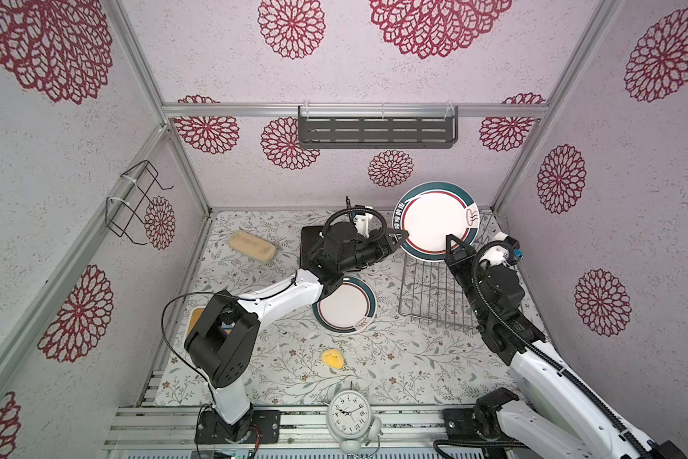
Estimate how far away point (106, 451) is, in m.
0.731
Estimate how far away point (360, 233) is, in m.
0.749
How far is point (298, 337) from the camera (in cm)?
90.6
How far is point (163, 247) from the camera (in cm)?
99.1
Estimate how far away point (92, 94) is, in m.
0.697
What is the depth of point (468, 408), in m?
0.774
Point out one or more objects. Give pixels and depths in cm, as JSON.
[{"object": "white alarm clock", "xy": [349, 419], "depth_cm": 73.5}, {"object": "tan sponge block", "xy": [245, 243], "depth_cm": 107.6}, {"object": "yellow small piece", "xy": [333, 358], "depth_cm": 84.1}]
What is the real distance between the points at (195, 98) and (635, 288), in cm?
125.7
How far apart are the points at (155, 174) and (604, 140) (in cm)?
120.0
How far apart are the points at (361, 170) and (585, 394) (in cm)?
89.2
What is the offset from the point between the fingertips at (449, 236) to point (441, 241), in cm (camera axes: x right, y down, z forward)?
-2.3, 1.1, -0.6
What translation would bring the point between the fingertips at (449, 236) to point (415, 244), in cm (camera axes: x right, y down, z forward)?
-8.0, 1.9, 1.4
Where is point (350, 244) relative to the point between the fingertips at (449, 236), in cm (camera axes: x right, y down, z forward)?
-24.4, 1.7, -10.4
